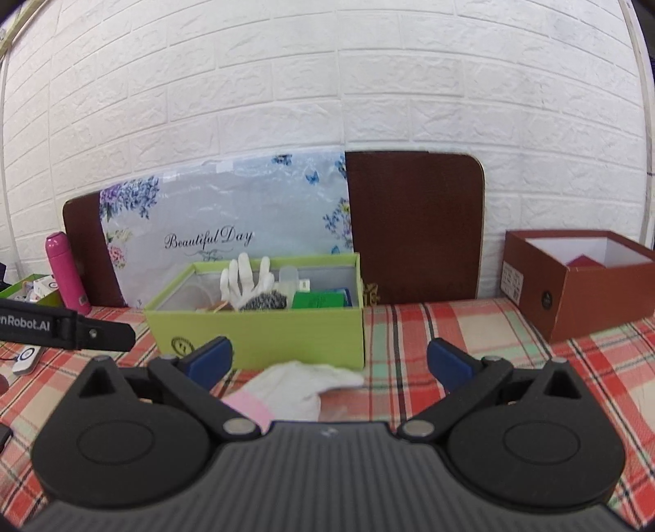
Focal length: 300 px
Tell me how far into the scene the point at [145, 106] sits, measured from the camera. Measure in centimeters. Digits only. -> 42.7
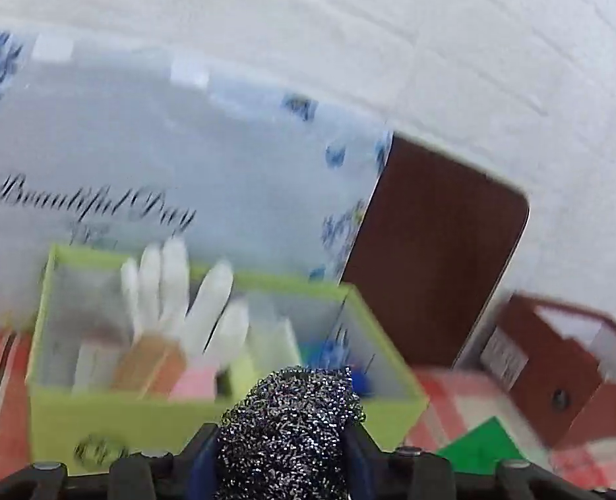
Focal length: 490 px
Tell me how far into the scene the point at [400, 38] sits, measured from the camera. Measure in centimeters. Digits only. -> 41.2
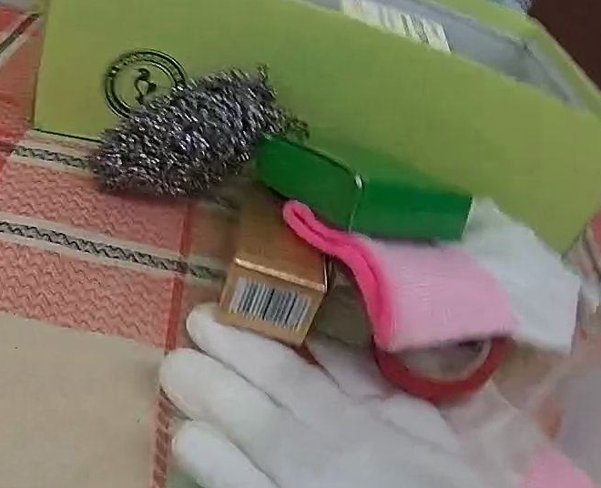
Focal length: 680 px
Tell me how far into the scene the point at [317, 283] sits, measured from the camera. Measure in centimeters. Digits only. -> 21.4
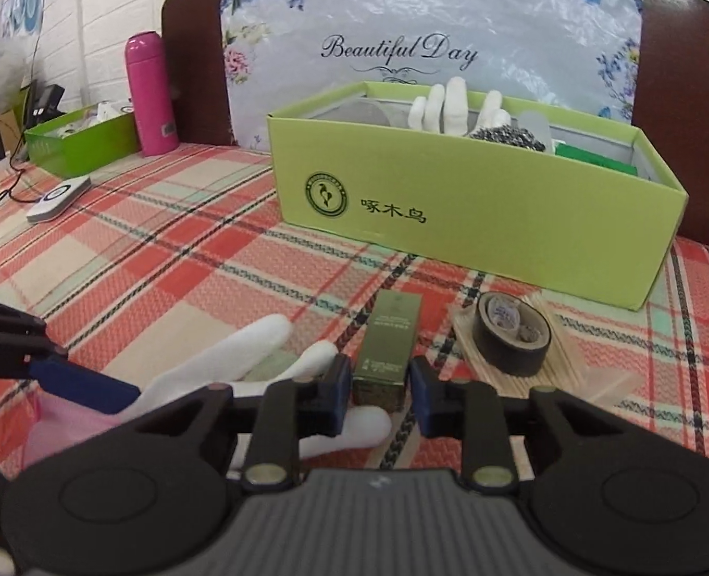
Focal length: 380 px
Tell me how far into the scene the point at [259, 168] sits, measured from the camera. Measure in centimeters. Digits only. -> 40.7
